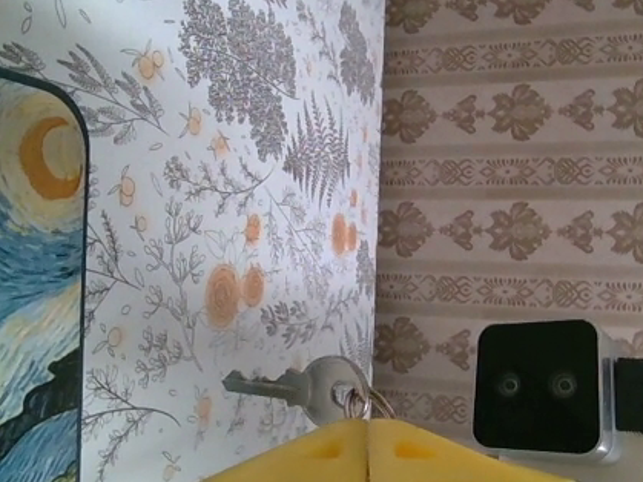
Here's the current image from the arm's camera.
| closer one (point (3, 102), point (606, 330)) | point (3, 102) |
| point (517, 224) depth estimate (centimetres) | 68.7 |
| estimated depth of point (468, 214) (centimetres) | 70.8 |
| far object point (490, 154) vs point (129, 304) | point (490, 154) |
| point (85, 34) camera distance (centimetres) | 25.6 |
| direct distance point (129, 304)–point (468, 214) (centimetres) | 50.1 |
